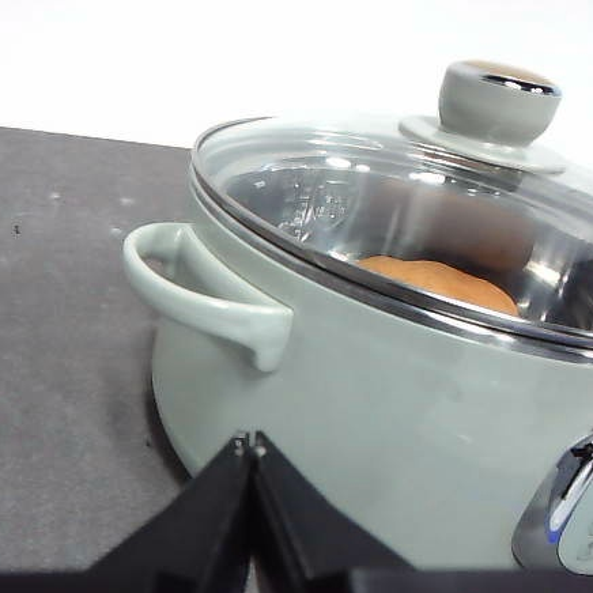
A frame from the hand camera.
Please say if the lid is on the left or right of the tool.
Right.
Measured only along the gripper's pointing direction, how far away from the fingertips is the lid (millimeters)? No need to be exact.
219 mm.
